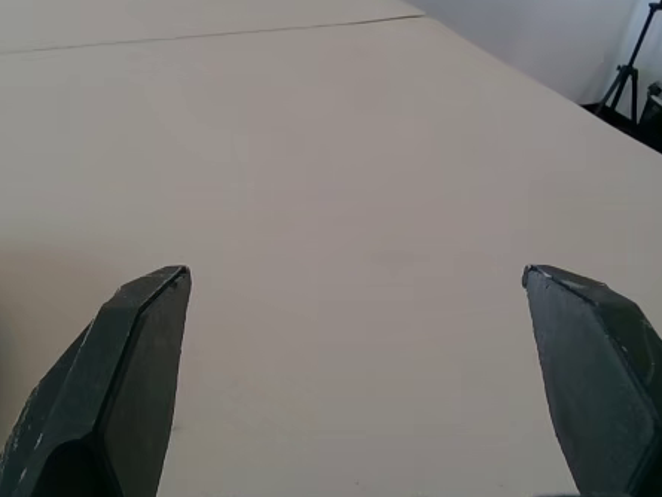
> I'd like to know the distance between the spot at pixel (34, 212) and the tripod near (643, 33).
198.6 cm.
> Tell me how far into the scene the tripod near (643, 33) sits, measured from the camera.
179.2 cm.
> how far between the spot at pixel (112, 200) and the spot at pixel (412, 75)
23.5 cm.
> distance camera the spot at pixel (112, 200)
25.7 cm.
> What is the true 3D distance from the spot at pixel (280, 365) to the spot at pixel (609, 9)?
216.1 cm.
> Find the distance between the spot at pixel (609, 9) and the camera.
195.4 cm.
